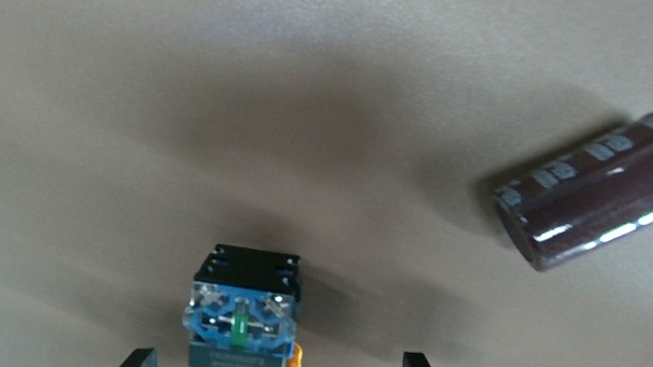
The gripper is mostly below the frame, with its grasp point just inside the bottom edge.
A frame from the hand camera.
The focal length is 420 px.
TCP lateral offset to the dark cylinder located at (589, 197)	right: 0.090 metres
